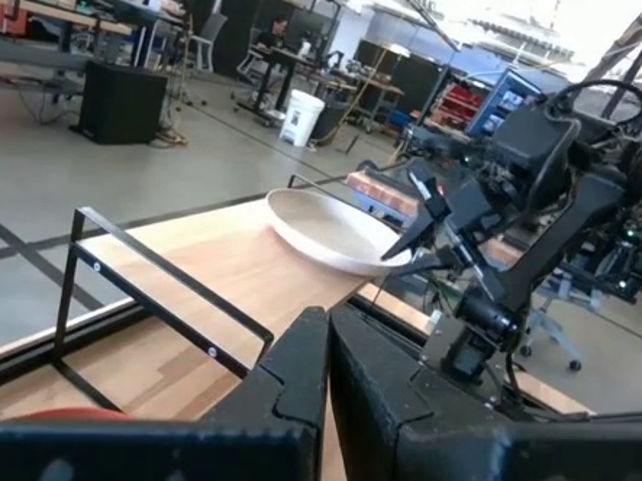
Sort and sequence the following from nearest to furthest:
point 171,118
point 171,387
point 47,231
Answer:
point 171,387 → point 47,231 → point 171,118

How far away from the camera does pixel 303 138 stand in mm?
5088

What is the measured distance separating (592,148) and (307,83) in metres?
4.992

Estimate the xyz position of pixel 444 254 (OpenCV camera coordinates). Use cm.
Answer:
(13.4, 1.5, 52.6)

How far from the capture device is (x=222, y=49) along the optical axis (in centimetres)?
517.4

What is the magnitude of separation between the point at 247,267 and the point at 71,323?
0.202 m

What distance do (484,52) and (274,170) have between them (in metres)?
2.374

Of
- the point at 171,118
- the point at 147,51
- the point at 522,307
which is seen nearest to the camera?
the point at 522,307

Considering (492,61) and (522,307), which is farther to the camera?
(492,61)

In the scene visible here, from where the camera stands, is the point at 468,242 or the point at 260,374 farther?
the point at 468,242

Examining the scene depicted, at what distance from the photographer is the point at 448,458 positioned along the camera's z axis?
0.048 metres

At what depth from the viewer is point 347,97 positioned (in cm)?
512.6

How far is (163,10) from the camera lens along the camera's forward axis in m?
4.009

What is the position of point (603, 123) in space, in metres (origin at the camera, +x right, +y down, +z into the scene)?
(0.299, -0.124, 0.518)

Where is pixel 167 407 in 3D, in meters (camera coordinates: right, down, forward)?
(-0.156, 0.170, 0.463)

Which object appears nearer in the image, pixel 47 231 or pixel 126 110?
pixel 47 231

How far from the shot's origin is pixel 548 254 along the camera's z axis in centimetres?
57.8

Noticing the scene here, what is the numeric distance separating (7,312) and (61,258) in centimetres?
45.8

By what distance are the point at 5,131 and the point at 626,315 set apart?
5.485 meters

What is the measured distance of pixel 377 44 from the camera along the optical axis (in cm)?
496.2

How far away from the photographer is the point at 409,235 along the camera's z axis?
54.5cm

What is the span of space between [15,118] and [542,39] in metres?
4.611

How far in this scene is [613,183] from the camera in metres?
0.546
